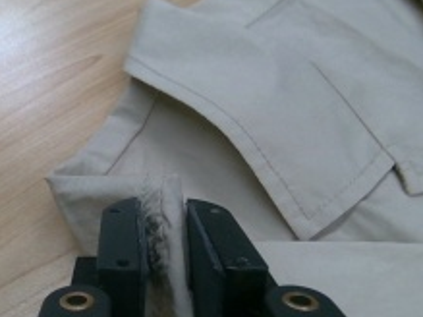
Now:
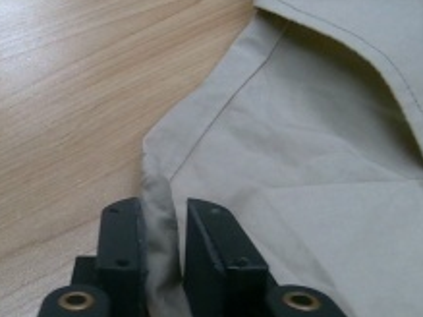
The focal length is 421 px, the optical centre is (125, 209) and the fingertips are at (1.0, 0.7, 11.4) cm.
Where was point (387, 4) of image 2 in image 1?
[241, 64]
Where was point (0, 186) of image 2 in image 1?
out of view
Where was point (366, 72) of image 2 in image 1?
[221, 135]
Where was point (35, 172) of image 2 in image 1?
out of view
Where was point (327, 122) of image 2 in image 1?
[198, 186]
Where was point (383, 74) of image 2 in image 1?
[231, 138]
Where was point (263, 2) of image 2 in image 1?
[130, 68]
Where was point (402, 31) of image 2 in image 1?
[253, 91]
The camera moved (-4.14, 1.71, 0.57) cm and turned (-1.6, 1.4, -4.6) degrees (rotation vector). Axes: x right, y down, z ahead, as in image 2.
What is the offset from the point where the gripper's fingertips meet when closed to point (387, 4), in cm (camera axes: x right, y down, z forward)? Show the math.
In image 1: (241, 64)
Lens distortion: small
With the camera's turn undone = (241, 64) rotated by (1.6, -1.4, 4.6) degrees = (243, 61)
Shift in x = 243 - 387 = -144 px
Pixels from centre = 243 - 125 = 118 px
Depth = (focal length * move right - pixels from centre * move ahead) / shift = (421 * (-4.14) - 118 * 0.57) / (-144) = (-1742.94 - 67.26) / (-144) = -1810.2 / (-144) = 12.6 cm
Right of the camera = (x - centre x) * depth / focal length = (387 - 125) * 12.6 / 421 = 7.8 cm
Down from the camera = (y - centre y) * depth / focal length = (4 - 209) * 12.6 / 421 = -6.1 cm
Offset = (right, down, depth) - fingertips = (7.8, -6.1, 12.6) - (1.0, 0.7, 11.4) = (6.8, -6.8, 1.2) cm
Between the fingers? no
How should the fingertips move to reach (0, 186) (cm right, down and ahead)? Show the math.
In image 1: out of view, so can't triangulate
Depth ≈ 12.1 cm
Right of the camera = (x - centre x) * depth / focal length = (0 - 125) * 12.1 / 421 = -3.6 cm
Down from the camera = (y - centre y) * depth / focal length = (186 - 209) * 12.1 / 421 = -0.7 cm
Offset = (right, down, depth) - fingertips = (-3.6, -0.7, 12.1) - (1.0, 0.7, 11.4) = (-4.6, -1.4, 0.7) cm
Between the fingers? maybe
